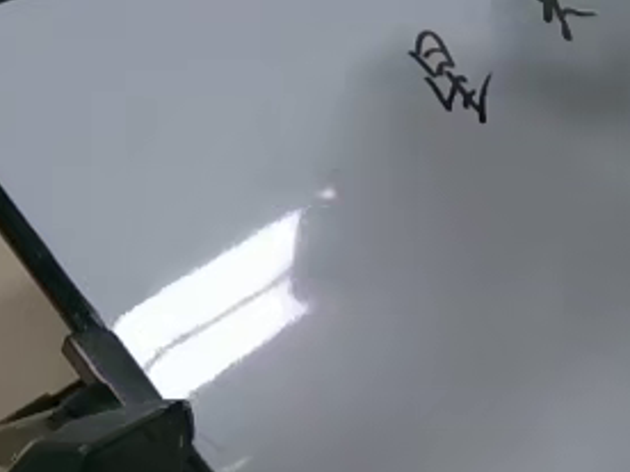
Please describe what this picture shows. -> The picture shows a glossy, pale grey surface with a bright light reflection, dark handwritten marks toward the upper right, and part of a black device at the lower left.
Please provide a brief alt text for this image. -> Shiny pale surface with black handwriting
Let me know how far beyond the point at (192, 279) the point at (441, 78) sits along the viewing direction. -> around 46 millimeters
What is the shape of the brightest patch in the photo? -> The brightest patch is an elongated, roughly rectangular band with uneven edges.
